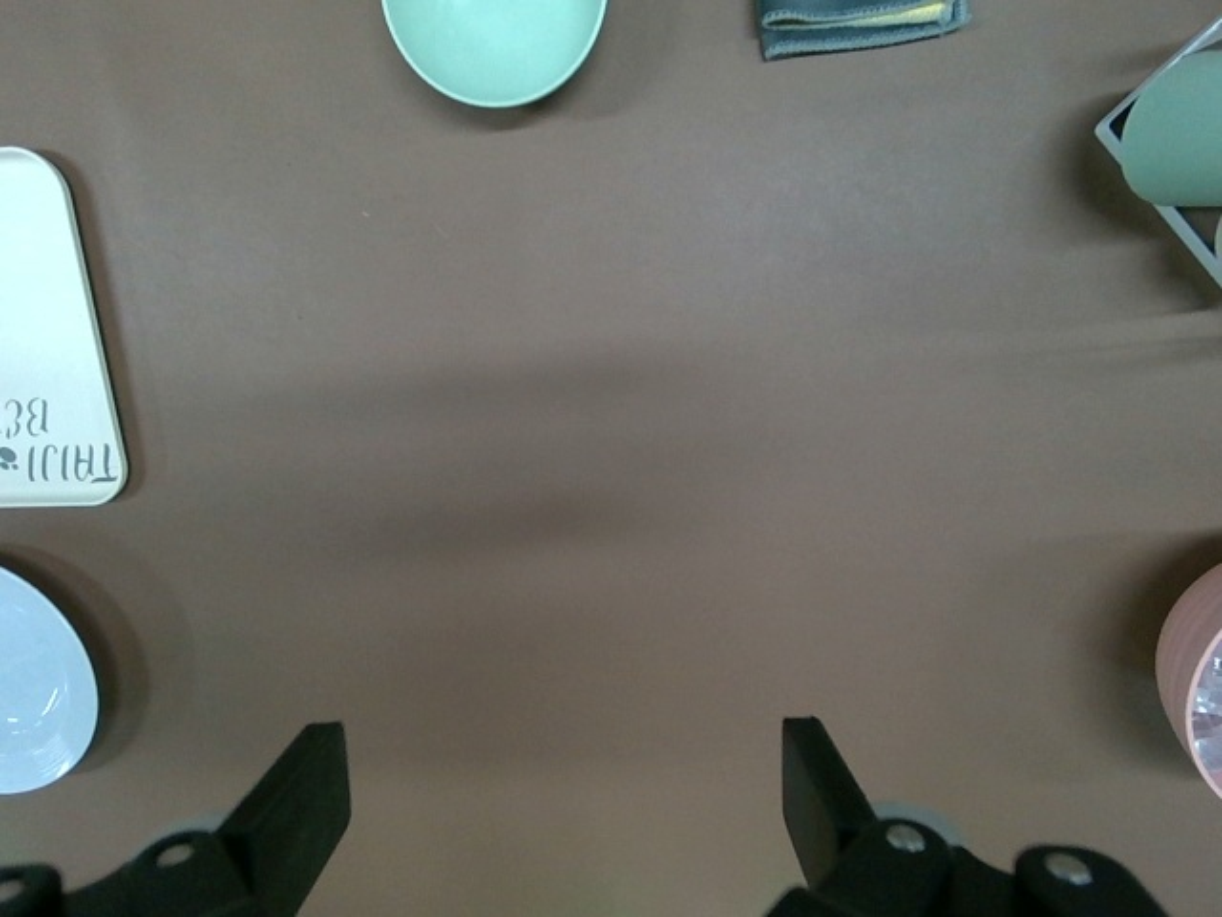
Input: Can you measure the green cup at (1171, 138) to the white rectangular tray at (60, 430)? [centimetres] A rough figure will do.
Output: 76 cm
